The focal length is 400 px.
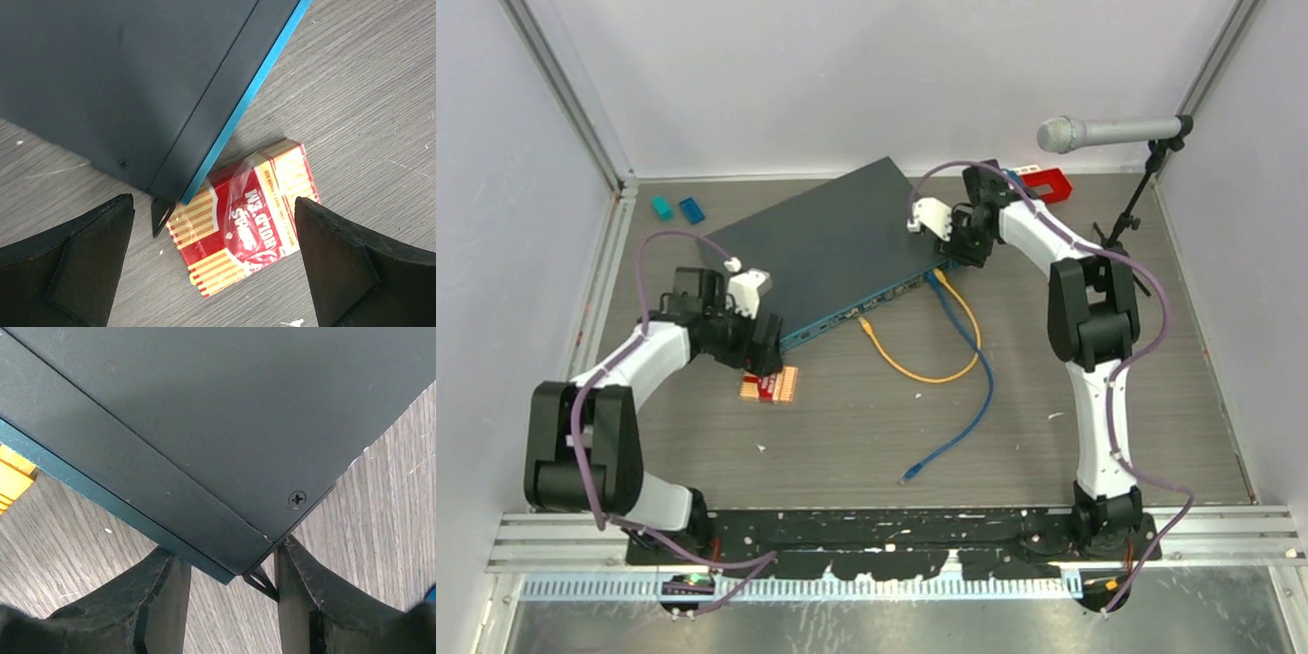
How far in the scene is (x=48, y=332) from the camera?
79mm

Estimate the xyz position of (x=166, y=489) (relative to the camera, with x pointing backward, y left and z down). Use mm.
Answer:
(-101, 13, 0)

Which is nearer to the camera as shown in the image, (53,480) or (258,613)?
(53,480)

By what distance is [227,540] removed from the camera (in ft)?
0.370

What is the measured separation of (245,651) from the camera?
0.653 feet

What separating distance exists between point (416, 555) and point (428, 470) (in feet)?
0.162

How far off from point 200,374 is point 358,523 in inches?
4.83

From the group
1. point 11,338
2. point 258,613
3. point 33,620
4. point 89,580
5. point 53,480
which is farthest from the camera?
point 258,613

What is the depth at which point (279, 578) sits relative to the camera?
0.118 meters

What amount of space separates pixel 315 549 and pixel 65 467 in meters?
0.125

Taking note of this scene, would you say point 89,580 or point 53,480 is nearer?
point 53,480

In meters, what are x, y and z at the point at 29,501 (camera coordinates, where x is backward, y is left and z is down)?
(-0.138, 0.065, 0.004)

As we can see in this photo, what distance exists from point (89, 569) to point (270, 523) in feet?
0.263

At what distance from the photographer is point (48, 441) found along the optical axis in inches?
3.50

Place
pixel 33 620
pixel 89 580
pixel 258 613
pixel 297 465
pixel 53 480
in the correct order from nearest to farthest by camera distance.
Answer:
pixel 33 620 → pixel 297 465 → pixel 53 480 → pixel 89 580 → pixel 258 613

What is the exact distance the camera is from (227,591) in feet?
0.588

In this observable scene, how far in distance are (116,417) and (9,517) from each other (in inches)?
2.90

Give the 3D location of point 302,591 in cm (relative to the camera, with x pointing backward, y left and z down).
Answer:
(-8.4, -1.8, 2.2)

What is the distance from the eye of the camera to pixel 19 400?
8.4 cm

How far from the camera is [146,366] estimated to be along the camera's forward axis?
3.41 inches

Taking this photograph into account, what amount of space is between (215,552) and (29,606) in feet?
0.288

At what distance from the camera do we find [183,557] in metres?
0.112

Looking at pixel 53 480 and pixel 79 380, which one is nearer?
pixel 79 380
